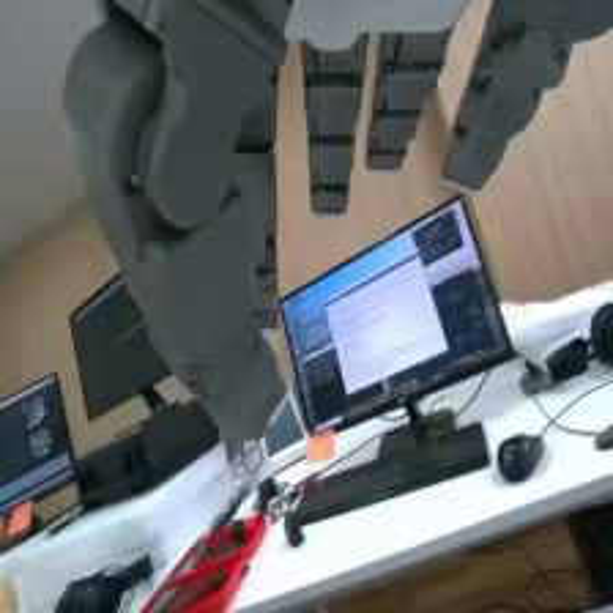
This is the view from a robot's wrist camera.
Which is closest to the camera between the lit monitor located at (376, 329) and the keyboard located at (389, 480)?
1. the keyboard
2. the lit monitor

1

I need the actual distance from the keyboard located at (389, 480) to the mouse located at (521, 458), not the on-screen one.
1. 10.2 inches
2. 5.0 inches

1

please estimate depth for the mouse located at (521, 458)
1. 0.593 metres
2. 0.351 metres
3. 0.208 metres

1

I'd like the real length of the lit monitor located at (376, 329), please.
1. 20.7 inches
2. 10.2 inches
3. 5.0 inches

1

